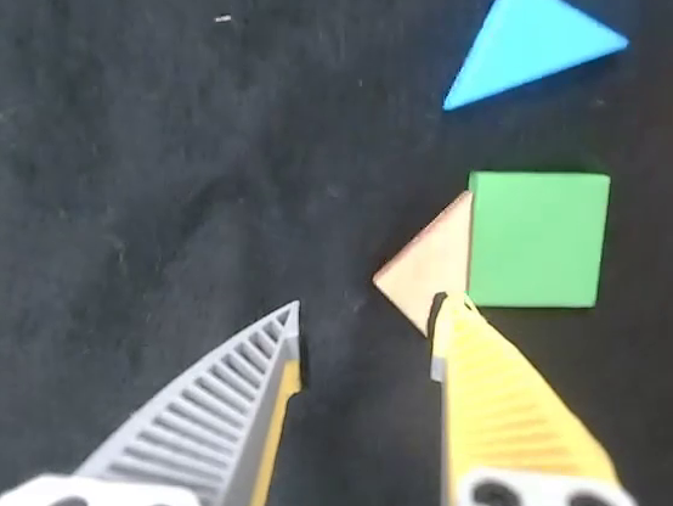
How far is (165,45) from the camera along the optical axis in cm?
14.2

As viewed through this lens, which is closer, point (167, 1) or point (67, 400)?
point (167, 1)

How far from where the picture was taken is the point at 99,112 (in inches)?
5.70

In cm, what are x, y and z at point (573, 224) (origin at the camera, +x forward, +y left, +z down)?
(14.8, -6.3, -0.8)

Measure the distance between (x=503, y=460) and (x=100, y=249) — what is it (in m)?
0.117

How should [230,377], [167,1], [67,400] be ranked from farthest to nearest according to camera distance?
[67,400]
[167,1]
[230,377]

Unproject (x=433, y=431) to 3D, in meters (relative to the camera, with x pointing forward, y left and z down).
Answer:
(0.168, -0.029, 0.053)

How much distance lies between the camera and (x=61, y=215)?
150 mm

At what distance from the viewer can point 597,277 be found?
0.152 meters

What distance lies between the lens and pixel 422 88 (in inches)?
5.76

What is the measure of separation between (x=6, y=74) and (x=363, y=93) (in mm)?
93

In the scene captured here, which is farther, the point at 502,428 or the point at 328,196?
the point at 328,196

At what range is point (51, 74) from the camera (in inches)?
5.60

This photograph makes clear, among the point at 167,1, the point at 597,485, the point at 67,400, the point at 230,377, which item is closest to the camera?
the point at 597,485

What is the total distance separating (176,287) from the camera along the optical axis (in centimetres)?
15.6

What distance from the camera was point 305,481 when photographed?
0.559ft

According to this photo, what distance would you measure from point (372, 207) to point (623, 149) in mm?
71

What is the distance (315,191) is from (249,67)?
0.037 meters

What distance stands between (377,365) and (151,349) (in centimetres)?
6.5

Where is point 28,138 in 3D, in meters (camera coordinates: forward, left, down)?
(0.145, 0.081, -0.030)

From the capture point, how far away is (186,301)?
0.156 metres

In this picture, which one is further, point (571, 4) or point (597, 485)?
point (571, 4)

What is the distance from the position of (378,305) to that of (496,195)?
1.76 inches
